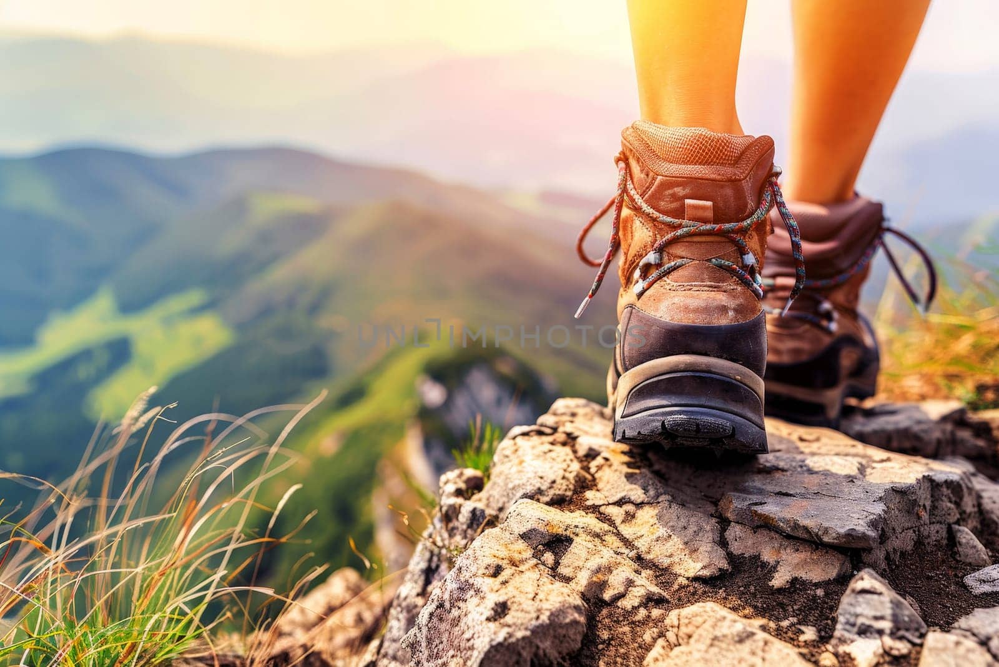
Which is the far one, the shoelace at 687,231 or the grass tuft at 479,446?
The grass tuft
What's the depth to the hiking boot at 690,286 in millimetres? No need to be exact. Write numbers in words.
Five hundred eighteen millimetres
